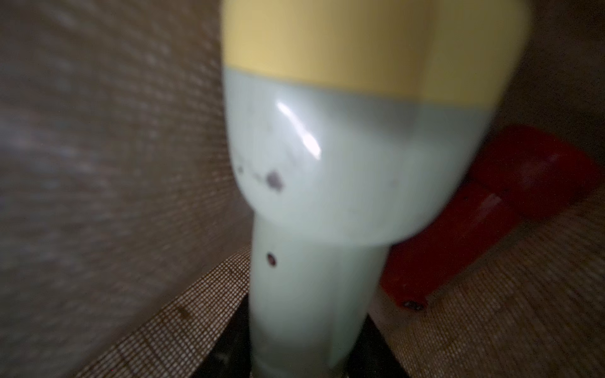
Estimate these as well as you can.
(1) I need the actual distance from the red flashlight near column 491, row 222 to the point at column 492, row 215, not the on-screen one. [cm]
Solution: 0.4 cm
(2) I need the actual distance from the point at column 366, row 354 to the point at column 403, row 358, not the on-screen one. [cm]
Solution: 10.5 cm
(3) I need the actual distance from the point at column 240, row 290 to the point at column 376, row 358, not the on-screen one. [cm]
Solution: 10.6 cm
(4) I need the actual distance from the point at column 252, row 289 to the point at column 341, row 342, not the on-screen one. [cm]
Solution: 3.3 cm
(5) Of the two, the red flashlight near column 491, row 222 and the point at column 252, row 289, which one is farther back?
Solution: the red flashlight near column 491, row 222
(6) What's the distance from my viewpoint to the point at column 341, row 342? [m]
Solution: 0.069 m
